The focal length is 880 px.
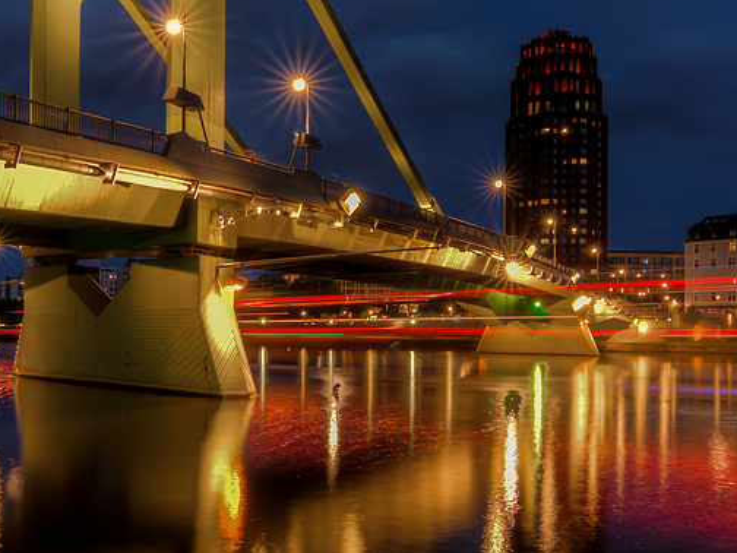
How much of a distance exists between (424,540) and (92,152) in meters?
17.9

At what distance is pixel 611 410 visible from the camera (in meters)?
30.6

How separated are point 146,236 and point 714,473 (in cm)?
2161

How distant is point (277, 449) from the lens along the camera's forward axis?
66.6 feet

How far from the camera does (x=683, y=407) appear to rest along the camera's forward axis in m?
32.3

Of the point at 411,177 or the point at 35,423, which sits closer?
the point at 35,423

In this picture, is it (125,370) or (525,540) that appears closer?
(525,540)

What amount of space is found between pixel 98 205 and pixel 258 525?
1821 cm

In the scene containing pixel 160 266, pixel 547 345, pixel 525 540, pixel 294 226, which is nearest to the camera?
pixel 525 540

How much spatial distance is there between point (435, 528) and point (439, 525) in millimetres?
200

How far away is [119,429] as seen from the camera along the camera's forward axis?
76.6 feet

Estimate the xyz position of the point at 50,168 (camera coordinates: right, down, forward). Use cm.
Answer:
(-964, -326, 2597)

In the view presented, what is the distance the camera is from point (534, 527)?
42.3ft

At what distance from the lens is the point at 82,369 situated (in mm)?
38090

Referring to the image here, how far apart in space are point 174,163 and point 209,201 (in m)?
3.11

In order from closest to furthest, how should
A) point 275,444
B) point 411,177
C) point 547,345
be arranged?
1. point 275,444
2. point 411,177
3. point 547,345

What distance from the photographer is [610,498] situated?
15286 mm

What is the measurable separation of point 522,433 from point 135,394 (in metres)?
16.4

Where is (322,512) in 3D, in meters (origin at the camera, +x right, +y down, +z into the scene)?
(-0.72, 3.58, 13.63)

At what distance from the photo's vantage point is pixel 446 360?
209 ft

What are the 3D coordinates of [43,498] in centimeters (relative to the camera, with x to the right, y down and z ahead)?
(-543, 368, 1464)

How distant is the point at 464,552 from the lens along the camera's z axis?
11.4 m

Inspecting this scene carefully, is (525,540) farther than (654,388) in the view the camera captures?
No
